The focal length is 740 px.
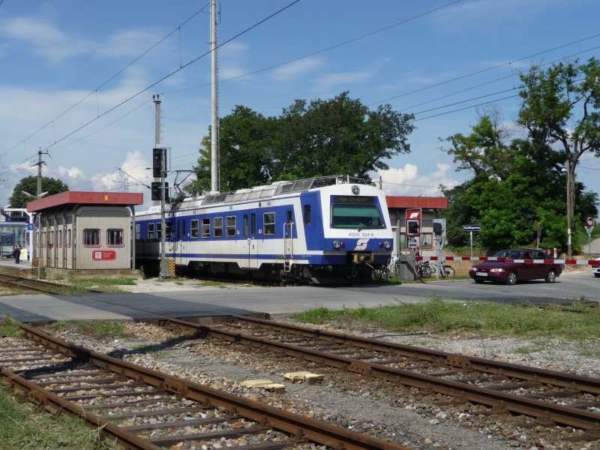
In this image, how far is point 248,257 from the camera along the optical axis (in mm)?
26922

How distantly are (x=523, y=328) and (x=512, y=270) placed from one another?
1410cm

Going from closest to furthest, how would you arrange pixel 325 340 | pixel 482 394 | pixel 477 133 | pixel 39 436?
pixel 39 436
pixel 482 394
pixel 325 340
pixel 477 133

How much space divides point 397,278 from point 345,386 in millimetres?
20444

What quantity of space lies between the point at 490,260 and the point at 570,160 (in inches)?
996

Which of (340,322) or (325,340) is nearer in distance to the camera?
(325,340)

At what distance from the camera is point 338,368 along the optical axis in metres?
9.85

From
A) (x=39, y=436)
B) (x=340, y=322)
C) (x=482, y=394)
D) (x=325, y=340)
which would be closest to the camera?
(x=39, y=436)

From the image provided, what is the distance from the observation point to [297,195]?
24.1 m

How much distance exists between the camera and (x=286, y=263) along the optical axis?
24.8 metres

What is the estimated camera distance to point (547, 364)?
34.2 feet

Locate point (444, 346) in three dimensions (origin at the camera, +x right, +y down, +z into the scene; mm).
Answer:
(2404, 2017, 12305)

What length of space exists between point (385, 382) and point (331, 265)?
14.9 meters

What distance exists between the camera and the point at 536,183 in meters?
52.0

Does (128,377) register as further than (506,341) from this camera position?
No

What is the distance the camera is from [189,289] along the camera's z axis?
80.3 ft

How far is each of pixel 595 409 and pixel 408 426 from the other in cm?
207

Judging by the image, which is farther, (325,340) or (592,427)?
(325,340)

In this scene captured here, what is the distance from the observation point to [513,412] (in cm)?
729

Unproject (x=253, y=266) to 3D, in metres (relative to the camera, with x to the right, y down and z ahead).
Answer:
(-1.66, 1.49, 26.52)

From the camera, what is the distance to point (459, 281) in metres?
29.6

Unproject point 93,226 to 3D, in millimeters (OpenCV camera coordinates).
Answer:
(-8796, 80, 31453)

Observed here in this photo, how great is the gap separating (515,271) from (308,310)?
43.7 feet
